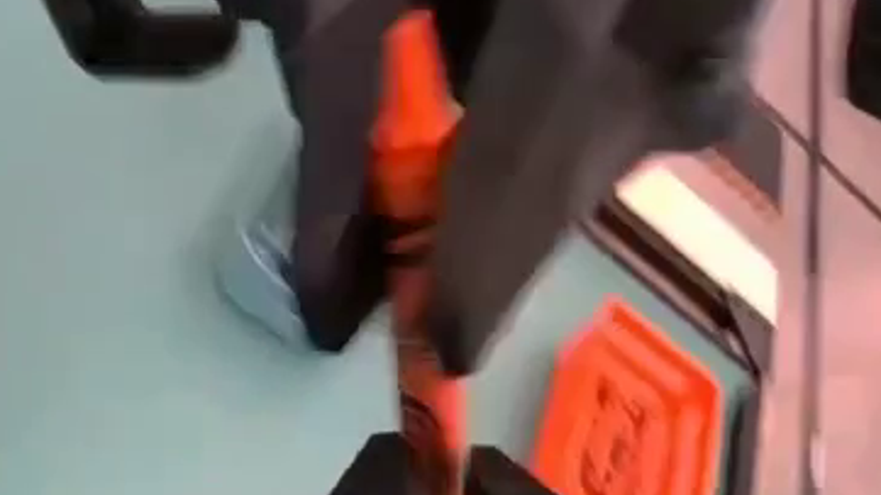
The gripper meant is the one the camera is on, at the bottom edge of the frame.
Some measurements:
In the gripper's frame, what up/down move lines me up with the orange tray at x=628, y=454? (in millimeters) down by 188 mm
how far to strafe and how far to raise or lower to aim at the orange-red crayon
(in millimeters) left by 5 mm and up by 48 mm
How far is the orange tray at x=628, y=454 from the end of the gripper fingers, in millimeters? 430 mm
